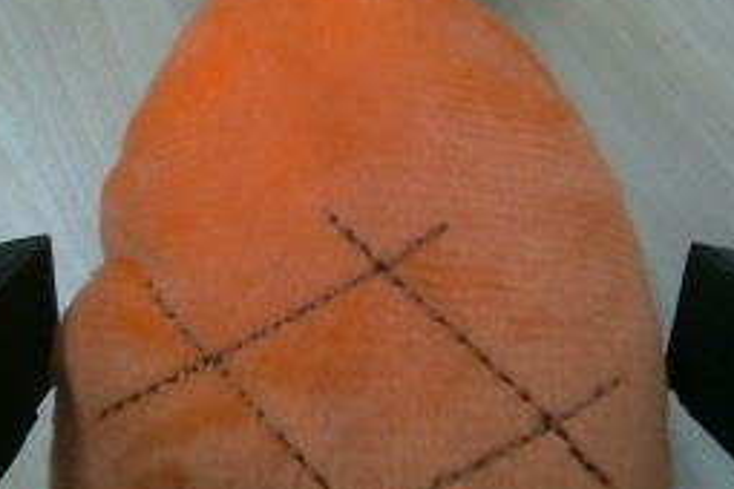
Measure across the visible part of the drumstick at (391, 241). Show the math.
Real size ≈ 6.6 cm
Edge pixels: (102, 241), (634, 241)
Apparent size = 634 − 102 = 532 px
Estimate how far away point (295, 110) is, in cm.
7.3
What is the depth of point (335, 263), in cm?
6.8
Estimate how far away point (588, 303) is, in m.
0.069
